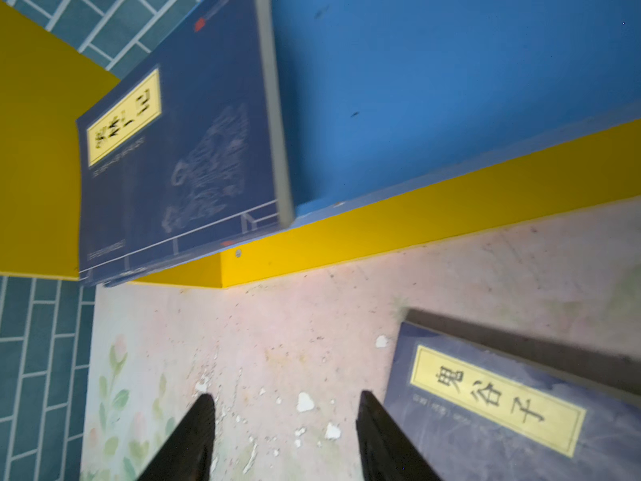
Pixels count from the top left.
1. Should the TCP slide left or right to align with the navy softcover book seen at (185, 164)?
left
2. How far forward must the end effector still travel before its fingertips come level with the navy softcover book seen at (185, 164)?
10.0 centimeters
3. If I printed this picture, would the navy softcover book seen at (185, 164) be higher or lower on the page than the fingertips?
higher
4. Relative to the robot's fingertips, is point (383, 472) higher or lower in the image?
lower
